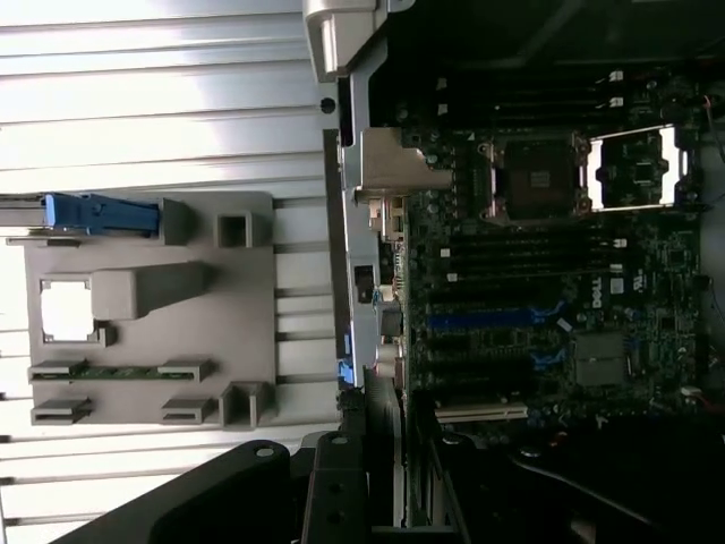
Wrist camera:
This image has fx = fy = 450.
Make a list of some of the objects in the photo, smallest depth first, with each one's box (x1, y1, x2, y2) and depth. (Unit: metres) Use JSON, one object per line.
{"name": "blue plastic handle component", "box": [44, 193, 161, 236], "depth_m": 0.259}
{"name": "blue plastic handle component", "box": [338, 358, 355, 384], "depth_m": 0.269}
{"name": "blue plastic handle component", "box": [531, 348, 566, 371], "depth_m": 0.380}
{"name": "green computer motherboard", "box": [395, 130, 709, 426], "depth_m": 0.388}

